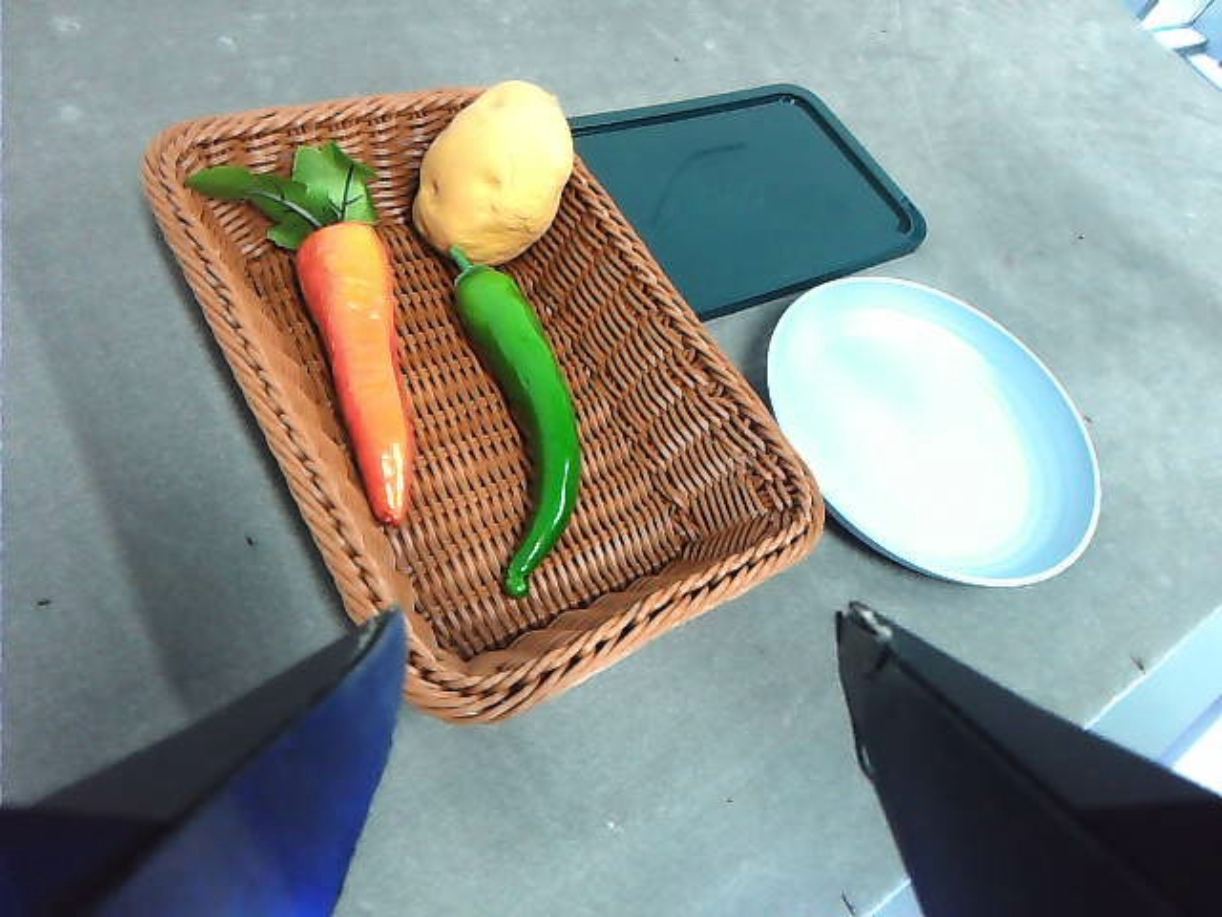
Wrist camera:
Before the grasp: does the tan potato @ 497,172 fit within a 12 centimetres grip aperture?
yes
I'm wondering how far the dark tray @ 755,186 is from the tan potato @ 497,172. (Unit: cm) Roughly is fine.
23
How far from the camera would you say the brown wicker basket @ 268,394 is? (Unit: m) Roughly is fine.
0.32
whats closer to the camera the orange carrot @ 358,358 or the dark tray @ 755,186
orange carrot
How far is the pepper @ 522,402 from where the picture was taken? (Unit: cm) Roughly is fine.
39
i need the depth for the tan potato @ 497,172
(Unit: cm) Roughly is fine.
40
